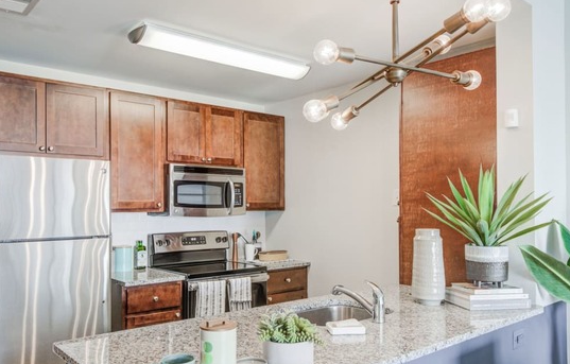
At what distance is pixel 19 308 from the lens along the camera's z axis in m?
2.52

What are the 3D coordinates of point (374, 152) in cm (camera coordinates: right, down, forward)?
(70, -23, 362)

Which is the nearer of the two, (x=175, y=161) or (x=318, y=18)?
(x=318, y=18)

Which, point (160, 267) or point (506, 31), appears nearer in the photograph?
point (506, 31)

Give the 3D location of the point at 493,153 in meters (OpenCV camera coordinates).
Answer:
(1.10, -0.15, 2.48)

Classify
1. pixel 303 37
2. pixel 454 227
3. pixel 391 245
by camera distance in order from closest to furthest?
pixel 454 227, pixel 303 37, pixel 391 245

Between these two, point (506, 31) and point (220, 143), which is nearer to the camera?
point (506, 31)

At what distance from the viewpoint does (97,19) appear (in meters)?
2.50

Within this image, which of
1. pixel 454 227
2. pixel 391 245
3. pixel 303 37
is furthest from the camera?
pixel 391 245

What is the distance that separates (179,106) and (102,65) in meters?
0.68

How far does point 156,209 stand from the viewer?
3.55 m

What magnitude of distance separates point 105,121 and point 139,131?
26 cm

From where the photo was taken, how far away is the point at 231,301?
11.4 feet

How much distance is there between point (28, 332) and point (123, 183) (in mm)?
1228

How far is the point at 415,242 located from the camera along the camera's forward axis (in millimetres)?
2238

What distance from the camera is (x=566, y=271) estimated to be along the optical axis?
202 cm

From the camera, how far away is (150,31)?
8.31ft

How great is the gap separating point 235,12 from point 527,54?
1.48m

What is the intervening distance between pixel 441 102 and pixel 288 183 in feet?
6.49

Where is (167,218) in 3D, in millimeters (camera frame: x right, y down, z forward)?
(-1019, 313, 3937)

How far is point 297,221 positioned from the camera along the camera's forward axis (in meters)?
4.29

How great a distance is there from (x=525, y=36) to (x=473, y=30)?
1.01 metres

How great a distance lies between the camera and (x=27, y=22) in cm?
252
